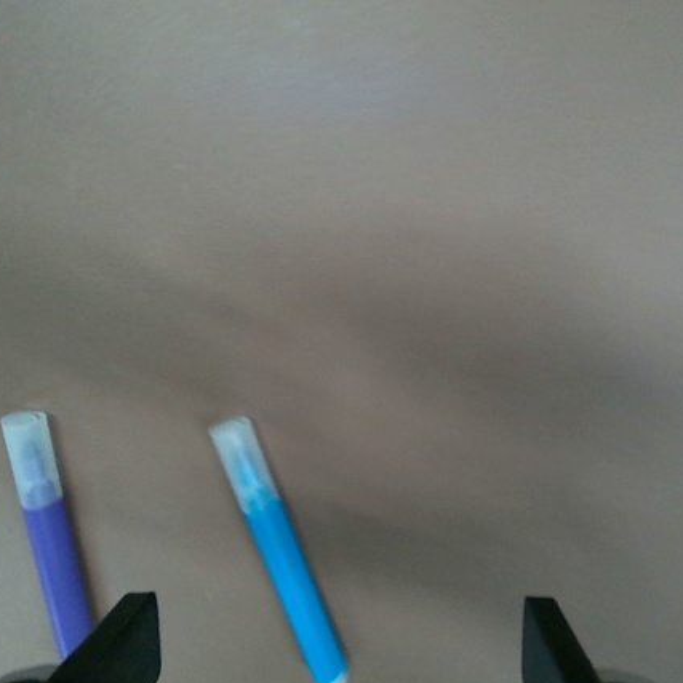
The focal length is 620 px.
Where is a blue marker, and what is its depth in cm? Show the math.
Pixel: (283, 560)
Opposite edges: (264, 564), (301, 549)
Span in pixels = √((301 − 264)² + (564 − 549)²) = 40 px
Real span ≈ 1.6 cm
Distance = focal length × real span ÷ span in pixels = 620 × 1.6 ÷ 40 = 24.8 cm
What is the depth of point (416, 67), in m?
0.192
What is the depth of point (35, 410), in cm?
23.7
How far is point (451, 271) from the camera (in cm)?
21.5
